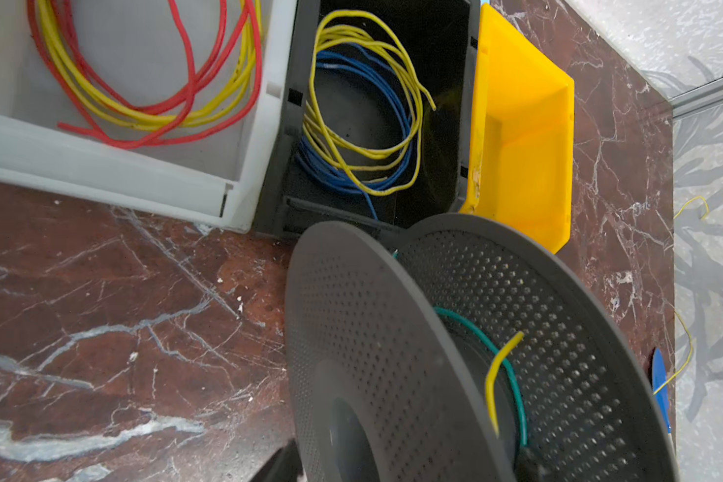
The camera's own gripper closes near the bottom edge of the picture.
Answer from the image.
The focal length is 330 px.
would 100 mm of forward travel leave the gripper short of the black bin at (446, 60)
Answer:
Yes
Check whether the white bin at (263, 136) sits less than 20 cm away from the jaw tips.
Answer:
Yes
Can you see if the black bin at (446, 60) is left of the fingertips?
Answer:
No
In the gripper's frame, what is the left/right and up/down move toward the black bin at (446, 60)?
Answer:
33 mm right, then 112 mm up
